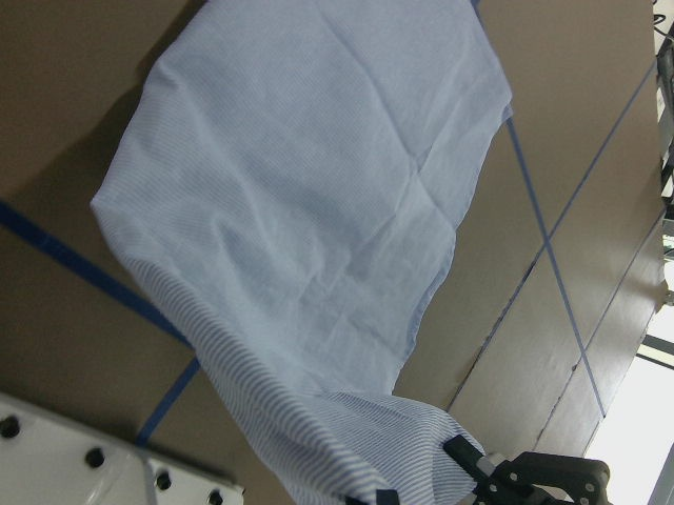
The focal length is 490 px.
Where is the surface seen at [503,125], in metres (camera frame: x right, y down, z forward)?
(0.179, -0.140, 0.528)

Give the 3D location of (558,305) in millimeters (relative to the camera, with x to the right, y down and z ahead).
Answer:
(365, 83, 808)

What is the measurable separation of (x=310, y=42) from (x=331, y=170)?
0.086 meters

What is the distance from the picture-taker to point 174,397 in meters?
0.343

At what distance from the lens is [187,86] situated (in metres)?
0.275

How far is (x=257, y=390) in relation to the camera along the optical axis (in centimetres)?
19.2

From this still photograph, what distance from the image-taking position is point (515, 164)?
573 millimetres

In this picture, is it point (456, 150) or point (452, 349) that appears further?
point (452, 349)

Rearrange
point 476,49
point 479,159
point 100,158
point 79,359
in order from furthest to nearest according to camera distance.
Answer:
point 479,159
point 476,49
point 79,359
point 100,158

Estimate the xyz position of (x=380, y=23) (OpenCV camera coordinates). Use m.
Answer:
(0.032, -0.172, 0.364)

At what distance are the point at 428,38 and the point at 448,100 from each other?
0.192 feet

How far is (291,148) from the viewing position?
32.7cm

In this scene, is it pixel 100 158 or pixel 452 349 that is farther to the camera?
pixel 452 349

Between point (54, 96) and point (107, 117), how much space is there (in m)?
0.026

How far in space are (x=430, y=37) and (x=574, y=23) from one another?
29.1 centimetres

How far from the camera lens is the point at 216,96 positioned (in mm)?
285

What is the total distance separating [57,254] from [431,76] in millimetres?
312

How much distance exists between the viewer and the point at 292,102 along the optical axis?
0.321 metres

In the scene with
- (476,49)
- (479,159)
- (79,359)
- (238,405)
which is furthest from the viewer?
(479,159)

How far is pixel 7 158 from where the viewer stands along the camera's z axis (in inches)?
9.54

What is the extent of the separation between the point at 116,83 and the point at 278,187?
113 mm

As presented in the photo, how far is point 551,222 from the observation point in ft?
2.272
